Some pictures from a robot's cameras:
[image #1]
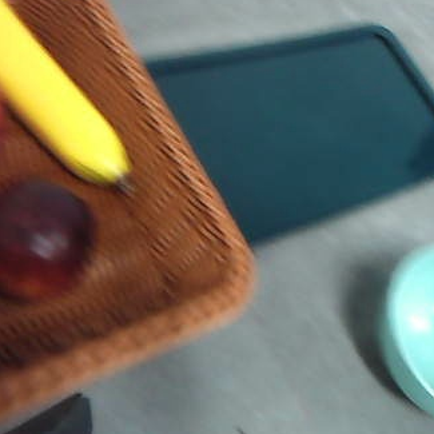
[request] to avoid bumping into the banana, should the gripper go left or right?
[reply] Right
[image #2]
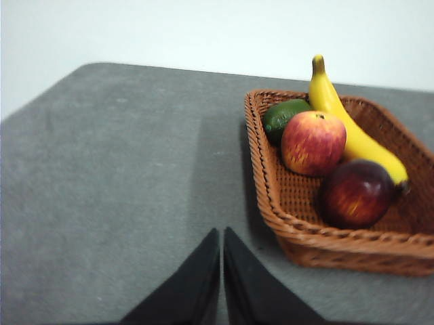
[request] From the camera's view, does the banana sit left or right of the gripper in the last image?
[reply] Right
